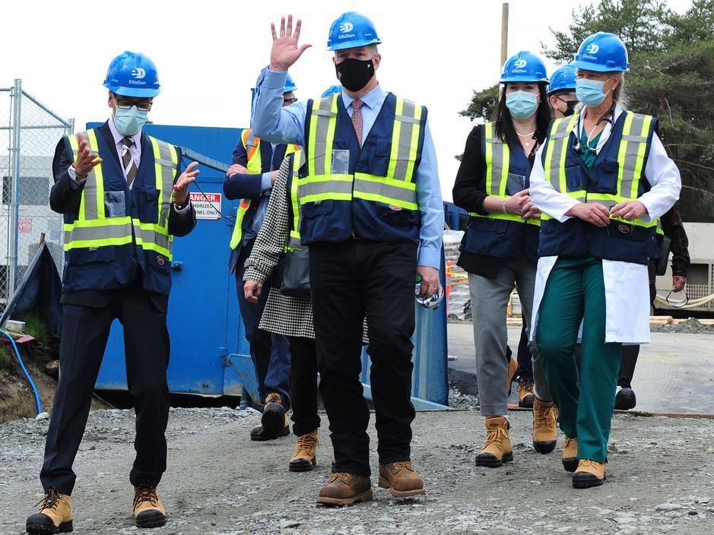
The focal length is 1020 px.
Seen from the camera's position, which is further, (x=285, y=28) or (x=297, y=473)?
(x=297, y=473)

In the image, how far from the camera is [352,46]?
4756 millimetres

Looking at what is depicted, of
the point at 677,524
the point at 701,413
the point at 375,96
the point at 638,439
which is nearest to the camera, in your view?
the point at 677,524

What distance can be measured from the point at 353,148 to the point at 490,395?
5.63 feet

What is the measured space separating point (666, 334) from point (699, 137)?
15651mm

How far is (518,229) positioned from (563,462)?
1.31 meters

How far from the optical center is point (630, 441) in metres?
6.33

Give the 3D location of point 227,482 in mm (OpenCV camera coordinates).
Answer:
(-696, 1157, 5508)

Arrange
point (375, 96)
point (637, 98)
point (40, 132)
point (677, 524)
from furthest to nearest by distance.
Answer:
point (637, 98) > point (40, 132) > point (375, 96) > point (677, 524)

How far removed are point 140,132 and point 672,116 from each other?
3107 centimetres

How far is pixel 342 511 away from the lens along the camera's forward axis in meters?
4.60

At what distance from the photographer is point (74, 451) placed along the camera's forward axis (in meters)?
4.51

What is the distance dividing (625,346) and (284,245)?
3.06 metres

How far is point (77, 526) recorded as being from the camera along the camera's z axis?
457 centimetres

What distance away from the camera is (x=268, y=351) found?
7078 mm

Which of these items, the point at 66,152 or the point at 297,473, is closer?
the point at 66,152

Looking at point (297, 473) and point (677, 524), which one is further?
point (297, 473)

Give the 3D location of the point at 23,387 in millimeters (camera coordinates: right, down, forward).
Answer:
(-3125, 1128, 9587)

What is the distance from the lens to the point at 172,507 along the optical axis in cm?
494

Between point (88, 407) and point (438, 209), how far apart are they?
1881mm

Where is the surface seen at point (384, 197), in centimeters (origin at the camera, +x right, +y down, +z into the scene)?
(13, -32, 477)

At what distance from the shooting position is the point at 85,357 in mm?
4554

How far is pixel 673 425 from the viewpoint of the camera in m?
7.12
